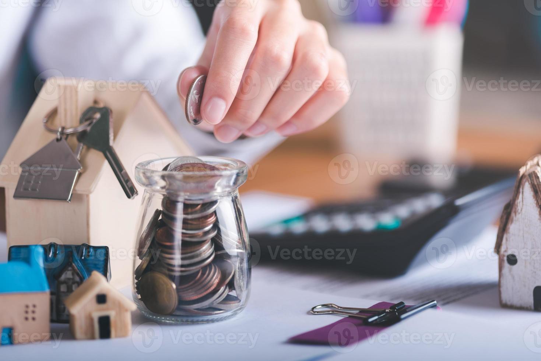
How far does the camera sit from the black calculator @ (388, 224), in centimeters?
~49.0 cm.
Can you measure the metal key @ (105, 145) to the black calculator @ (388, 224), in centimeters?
~18.2 cm.
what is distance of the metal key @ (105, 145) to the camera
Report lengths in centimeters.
~42.5 cm.
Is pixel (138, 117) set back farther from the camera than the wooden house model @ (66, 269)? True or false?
True.
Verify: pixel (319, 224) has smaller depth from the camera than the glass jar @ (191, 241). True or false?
False.
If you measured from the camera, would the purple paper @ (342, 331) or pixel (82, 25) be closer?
The purple paper @ (342, 331).
